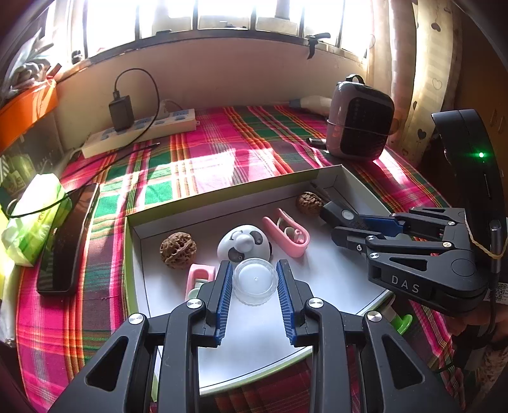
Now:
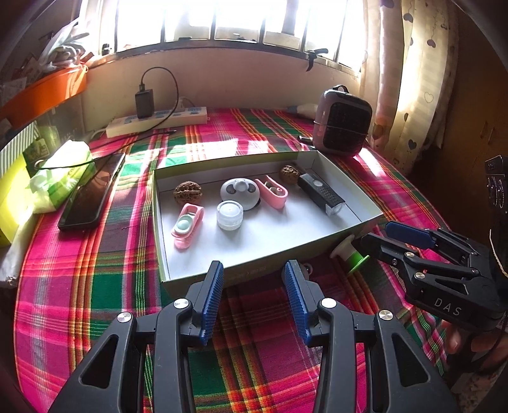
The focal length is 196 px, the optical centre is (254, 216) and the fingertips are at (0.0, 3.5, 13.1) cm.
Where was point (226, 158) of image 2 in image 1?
[225, 189]
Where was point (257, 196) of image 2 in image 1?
[269, 247]
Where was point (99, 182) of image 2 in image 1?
[71, 228]
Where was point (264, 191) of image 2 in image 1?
[278, 236]
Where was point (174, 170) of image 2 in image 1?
[155, 212]
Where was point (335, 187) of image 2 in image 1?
[364, 213]
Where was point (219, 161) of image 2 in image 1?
[216, 193]
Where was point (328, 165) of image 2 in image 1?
[355, 184]
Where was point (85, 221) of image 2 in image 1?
[61, 288]
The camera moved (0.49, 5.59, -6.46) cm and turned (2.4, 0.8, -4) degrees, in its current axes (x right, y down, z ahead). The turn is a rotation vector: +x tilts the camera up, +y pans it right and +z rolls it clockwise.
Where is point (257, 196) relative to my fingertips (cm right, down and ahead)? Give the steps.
In image 1: (269, 247)
Lens distortion: small
Corrected for the turn = (269, 247) rotated by (-2.4, -0.8, 4) degrees = (264, 256)
Shift in y = 256 − 196 = 60 px
Pixels from centre = 256 − 216 = 40 px
Depth = (focal length × move down − pixels from centre × move ahead) / shift = (196 × 5.59 − 40 × (-6.46)) / 60 = (1095.64 − (-258.4)) / 60 = 1354.04 / 60 = 22.6 cm
Right of the camera = (x − centre x) × depth / focal length = (257 − 254) × 22.6 / 196 = 0.3 cm
Down from the camera = (y − centre y) × depth / focal length = (196 − 216) × 22.6 / 196 = -2.3 cm
From the fingertips = (right, down, depth) − fingertips = (0.3, -2.3, 22.6) − (0.0, 3.5, 13.1) = (0.3, -5.8, 9.5) cm
Would closing now pinch that exact spot? no
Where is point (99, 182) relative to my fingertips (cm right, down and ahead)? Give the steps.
In image 1: (71, 228)
Lens distortion: too large to triangulate
Estimated depth ≈ 21.9 cm
Right of the camera ≈ -22.8 cm
Down from the camera ≈ -4.9 cm
From the fingertips = (right, down, depth) − fingertips = (-22.8, -4.9, 21.9) − (0.0, 3.5, 13.1) = (-22.8, -8.4, 8.8) cm
Would closing now pinch that exact spot? no
